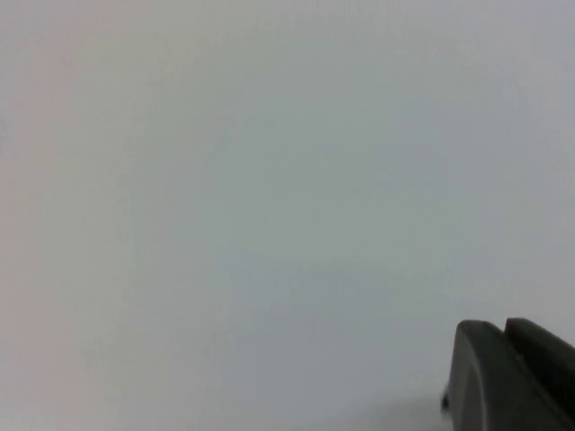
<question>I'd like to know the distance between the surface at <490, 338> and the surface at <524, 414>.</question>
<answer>2.5 centimetres</answer>
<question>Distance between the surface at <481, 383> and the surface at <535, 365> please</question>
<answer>1.5 centimetres</answer>
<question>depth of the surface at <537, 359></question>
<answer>9.6 centimetres</answer>
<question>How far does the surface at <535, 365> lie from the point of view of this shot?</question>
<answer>9.6 centimetres</answer>
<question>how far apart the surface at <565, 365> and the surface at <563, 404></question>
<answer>0.6 centimetres</answer>
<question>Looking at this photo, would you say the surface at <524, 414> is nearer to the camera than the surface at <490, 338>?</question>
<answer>yes</answer>
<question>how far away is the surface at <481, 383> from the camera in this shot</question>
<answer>8.8 centimetres</answer>
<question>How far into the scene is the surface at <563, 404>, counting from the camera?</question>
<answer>8.7 centimetres</answer>
